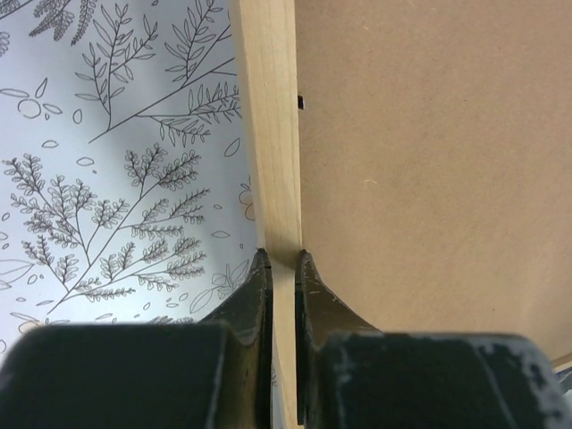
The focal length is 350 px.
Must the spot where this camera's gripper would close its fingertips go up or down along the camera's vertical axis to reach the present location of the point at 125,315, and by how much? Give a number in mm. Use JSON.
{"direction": "down", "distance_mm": 39}

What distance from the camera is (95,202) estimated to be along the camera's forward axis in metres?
0.172

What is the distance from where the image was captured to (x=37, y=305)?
0.187 metres

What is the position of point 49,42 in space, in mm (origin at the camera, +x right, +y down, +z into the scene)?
(-97, -69, 139)

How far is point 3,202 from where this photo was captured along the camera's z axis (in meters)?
0.160

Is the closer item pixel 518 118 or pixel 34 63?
pixel 34 63

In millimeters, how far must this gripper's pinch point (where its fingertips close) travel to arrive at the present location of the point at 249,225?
60

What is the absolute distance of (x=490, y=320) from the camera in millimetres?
294

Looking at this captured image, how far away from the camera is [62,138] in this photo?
15.5 centimetres

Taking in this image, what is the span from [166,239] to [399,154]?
137 mm

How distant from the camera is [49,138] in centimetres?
15.4

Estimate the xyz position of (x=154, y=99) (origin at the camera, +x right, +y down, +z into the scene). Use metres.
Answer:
(-0.063, -0.053, 0.159)

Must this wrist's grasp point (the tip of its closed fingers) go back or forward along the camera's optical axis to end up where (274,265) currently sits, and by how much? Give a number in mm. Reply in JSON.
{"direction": "back", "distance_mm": 25}

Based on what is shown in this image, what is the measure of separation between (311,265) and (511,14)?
17.2 centimetres

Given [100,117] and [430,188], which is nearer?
[100,117]

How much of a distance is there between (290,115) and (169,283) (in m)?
0.134

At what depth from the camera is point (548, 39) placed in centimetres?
19.3

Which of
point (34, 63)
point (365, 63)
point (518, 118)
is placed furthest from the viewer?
point (518, 118)

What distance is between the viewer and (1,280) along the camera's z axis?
0.575 ft

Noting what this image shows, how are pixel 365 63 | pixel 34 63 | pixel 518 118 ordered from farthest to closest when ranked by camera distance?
pixel 518 118 → pixel 365 63 → pixel 34 63

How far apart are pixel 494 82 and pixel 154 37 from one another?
178mm

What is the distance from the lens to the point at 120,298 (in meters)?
0.200

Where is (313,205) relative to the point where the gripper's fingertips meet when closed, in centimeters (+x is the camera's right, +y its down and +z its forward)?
(1.4, -2.5, 4.3)

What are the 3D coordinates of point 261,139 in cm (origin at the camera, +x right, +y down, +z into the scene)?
(-1.0, -2.6, 11.9)

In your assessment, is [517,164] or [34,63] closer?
[34,63]

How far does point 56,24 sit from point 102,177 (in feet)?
0.212

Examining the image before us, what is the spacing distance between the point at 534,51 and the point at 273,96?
170 mm
